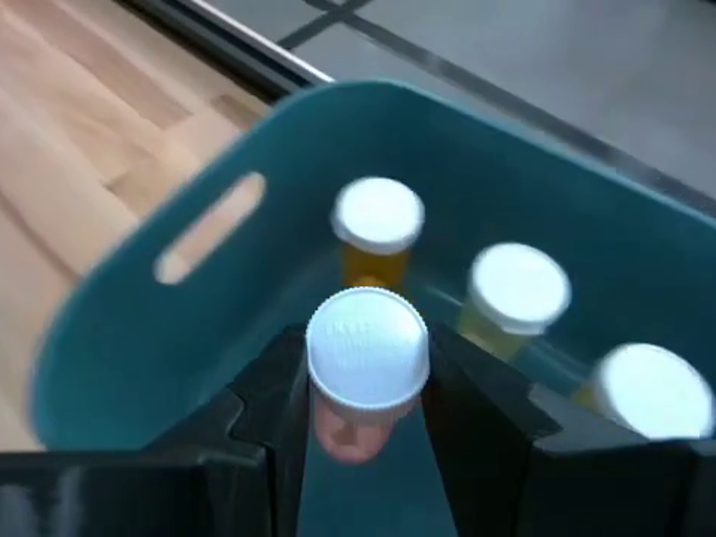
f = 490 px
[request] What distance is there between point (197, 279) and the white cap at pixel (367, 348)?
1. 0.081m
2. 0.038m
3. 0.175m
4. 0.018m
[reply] 1.
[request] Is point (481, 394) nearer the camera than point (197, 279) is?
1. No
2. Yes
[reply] 2.
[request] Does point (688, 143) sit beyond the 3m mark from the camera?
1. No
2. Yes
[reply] 1.
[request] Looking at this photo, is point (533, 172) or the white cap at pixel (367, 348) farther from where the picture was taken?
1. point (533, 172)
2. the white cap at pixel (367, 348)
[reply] 1.
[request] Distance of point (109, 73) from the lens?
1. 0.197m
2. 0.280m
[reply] 2.
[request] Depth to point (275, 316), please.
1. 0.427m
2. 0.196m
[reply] 2.
